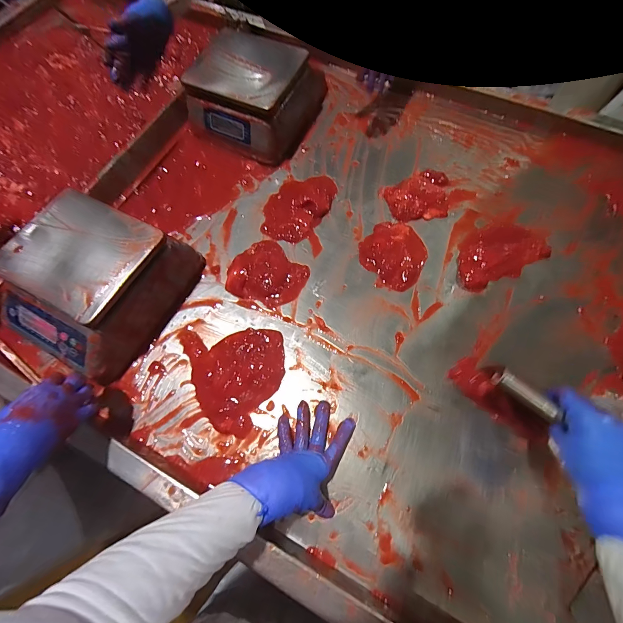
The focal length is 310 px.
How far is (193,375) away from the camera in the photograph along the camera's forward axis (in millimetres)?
545

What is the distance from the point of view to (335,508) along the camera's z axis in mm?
463

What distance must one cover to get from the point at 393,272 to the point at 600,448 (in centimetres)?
38.0

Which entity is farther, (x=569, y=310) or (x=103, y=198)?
(x=103, y=198)

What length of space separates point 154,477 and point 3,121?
952mm

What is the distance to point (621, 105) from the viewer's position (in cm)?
74.1

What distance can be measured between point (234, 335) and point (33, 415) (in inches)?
11.15

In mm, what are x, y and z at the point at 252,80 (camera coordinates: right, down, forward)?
(-122, -480, 640)

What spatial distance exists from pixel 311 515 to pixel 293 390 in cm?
18.2

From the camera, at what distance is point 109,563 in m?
0.273

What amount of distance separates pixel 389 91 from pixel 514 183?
0.385 m

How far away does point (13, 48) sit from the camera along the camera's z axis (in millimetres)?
899

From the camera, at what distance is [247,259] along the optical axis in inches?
24.63

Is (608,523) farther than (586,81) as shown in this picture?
No

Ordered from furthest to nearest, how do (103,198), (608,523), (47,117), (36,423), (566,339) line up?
(47,117) > (103,198) > (566,339) > (36,423) > (608,523)

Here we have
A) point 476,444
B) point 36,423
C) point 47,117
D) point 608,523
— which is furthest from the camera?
point 47,117

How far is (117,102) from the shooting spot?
789 millimetres

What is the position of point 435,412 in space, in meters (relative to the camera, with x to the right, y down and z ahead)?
(0.205, 0.167, 0.510)

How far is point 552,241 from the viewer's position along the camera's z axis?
61.3 cm

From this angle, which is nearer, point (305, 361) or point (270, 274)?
point (305, 361)

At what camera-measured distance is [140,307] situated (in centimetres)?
52.3

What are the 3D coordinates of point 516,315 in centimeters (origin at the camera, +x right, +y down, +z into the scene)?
(38.2, 0.6, 57.0)

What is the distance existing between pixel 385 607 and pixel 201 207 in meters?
0.761
